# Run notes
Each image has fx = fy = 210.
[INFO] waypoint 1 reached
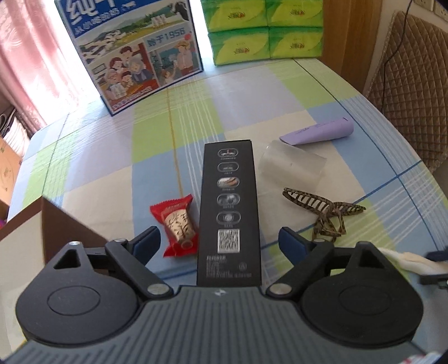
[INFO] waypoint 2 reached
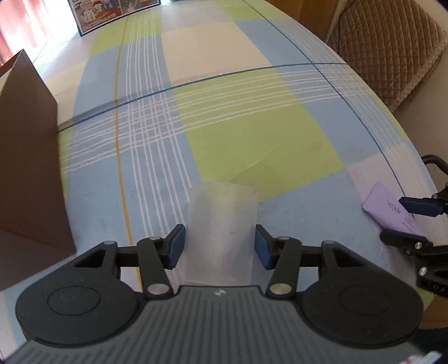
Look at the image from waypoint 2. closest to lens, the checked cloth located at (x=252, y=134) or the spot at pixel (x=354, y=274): The spot at pixel (x=354, y=274)
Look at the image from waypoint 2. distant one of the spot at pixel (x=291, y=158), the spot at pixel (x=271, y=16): The spot at pixel (x=271, y=16)
